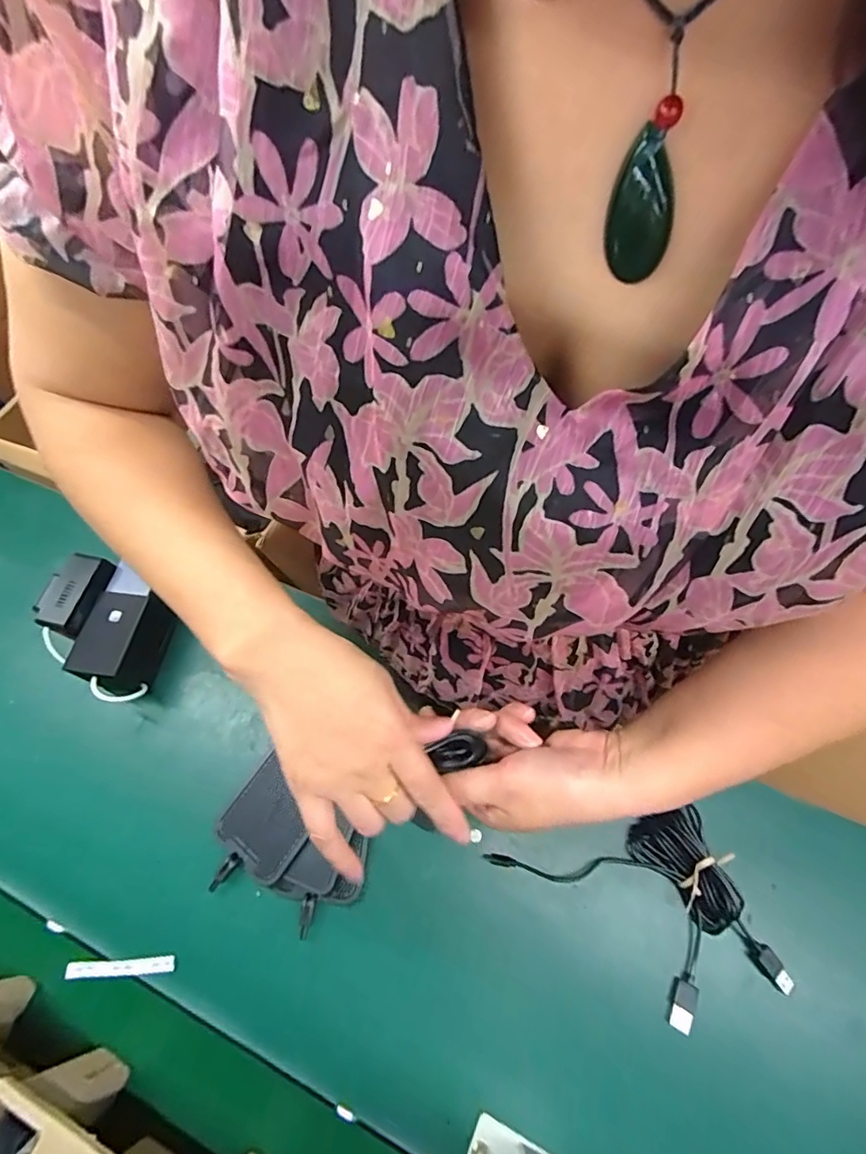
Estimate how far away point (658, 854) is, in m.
0.379
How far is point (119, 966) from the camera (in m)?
0.406
